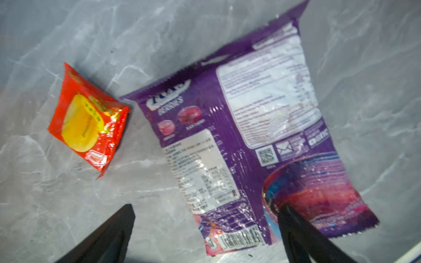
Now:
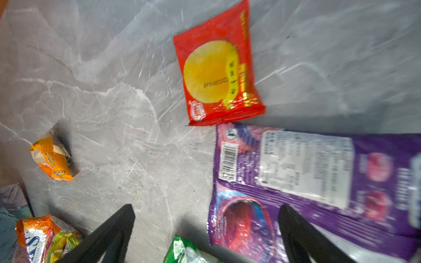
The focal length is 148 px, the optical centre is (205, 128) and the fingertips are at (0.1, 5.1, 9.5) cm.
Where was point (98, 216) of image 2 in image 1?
out of view
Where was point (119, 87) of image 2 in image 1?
[11, 141]
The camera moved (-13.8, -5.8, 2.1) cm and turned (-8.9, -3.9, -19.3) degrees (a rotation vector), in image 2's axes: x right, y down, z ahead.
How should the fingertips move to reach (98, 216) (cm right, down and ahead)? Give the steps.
In image 1: out of view, so can't triangulate
Depth ≈ 25.3 cm
Right of the camera ≈ -18.5 cm
Down from the camera ≈ 14.1 cm
Offset = (right, down, depth) − fingertips = (-18.5, 14.1, 25.3) − (0.1, 5.1, 9.5) = (-18.6, 9.0, 15.8) cm
Would closing now pinch that exact spot? no
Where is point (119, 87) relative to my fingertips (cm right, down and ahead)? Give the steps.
In image 1: (11, 141)
Lens distortion: small
Without the rotation = (11, 141) rotated by (8.9, 3.9, 19.3) degrees = (41, 58)
Disparity in x = 41 − 119 = -78 px
Pixels from centre = 41 − 205 = -164 px
Depth = (focal length × move right − pixels from centre × move ahead) / disparity = (148 × (-13.8) − (-164) × 2.1) / (-78) = (-2042.4 − (-344.4)) / (-78) = -1698 / (-78) = 21.8 cm
Right of the camera ≈ -12.8 cm
Down from the camera ≈ -5.6 cm
Offset = (right, down, depth) − fingertips = (-12.8, -5.6, 21.8) − (0.1, 5.1, 9.5) = (-12.9, -10.7, 12.3) cm
Would closing now pinch that exact spot? no
